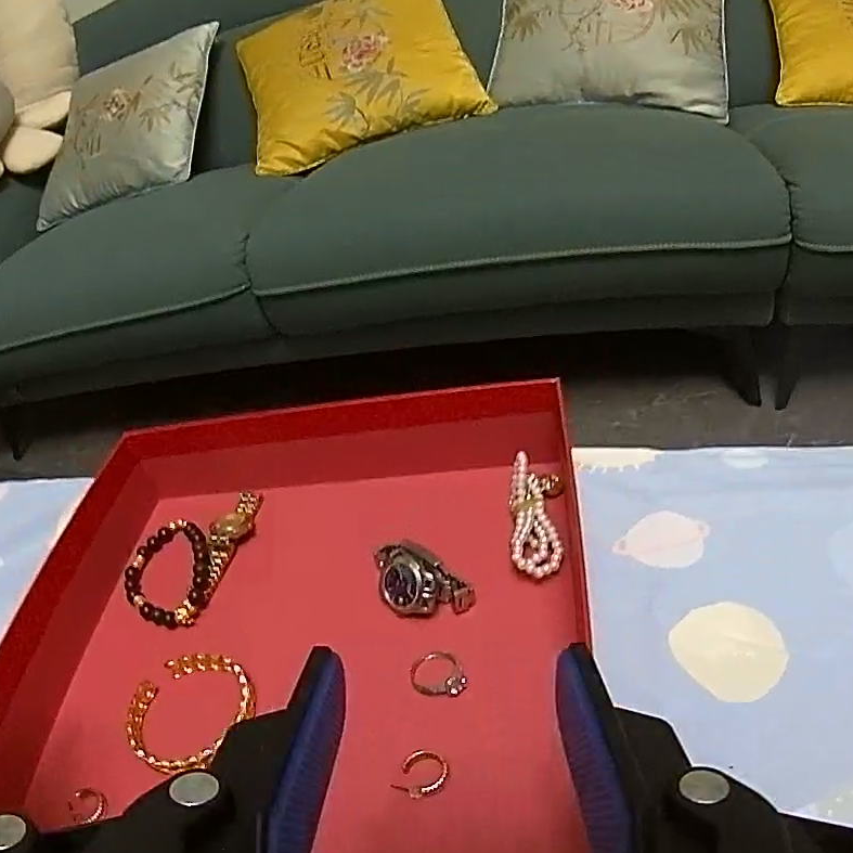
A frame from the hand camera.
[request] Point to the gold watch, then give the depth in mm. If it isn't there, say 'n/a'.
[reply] (233,527), 322 millimetres
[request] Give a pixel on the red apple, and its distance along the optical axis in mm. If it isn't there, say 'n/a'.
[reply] n/a
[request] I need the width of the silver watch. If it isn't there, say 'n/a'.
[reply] 33 millimetres
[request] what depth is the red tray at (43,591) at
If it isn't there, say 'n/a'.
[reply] 265 millimetres
